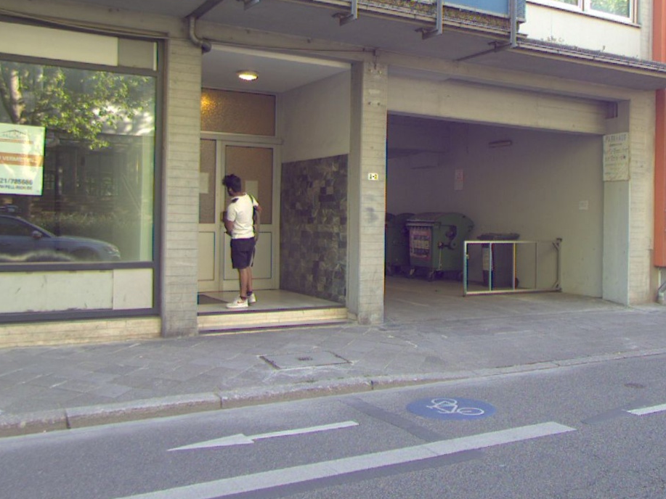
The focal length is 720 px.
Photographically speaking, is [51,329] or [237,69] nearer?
[51,329]

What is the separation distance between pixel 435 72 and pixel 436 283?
4.56m

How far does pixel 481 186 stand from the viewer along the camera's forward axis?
15415mm

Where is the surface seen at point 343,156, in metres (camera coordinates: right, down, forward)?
(0.15, -1.20, 9.48)

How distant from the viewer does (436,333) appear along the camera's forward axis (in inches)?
352

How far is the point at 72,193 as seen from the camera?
13.5 meters

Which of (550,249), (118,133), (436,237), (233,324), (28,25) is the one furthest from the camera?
(436,237)

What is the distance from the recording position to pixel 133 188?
8.87 metres

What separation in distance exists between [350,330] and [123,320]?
263cm

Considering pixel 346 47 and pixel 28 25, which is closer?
pixel 28 25

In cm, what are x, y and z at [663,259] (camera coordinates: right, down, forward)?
(565, 16, 1205)

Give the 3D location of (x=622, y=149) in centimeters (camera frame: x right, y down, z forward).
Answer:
(491, -164, 1192)

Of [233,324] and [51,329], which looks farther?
[233,324]

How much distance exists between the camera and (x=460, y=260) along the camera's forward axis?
15.6 metres

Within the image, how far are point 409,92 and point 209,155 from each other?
3174 millimetres

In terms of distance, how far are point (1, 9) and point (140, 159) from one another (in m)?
2.17

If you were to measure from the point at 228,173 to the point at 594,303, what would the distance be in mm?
6321

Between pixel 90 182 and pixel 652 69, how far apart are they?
9.13 m

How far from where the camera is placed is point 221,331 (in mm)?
8477

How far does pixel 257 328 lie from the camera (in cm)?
868

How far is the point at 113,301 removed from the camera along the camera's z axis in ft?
26.5

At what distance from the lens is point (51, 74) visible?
8428 millimetres

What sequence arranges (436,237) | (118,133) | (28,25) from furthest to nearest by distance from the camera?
(436,237), (118,133), (28,25)
